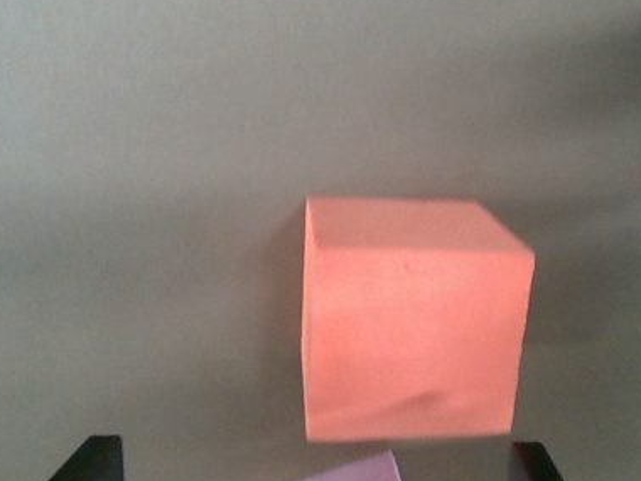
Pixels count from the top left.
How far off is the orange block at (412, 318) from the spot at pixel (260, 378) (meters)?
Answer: About 0.088 meters
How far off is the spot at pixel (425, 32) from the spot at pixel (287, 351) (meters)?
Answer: About 0.124 meters
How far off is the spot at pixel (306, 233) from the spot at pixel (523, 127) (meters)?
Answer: About 0.086 meters
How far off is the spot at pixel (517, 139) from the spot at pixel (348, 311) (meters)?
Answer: About 0.096 meters
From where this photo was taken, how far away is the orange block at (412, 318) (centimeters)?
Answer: About 18.2 centimeters
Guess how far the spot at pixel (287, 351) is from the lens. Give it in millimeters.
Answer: About 246 millimeters
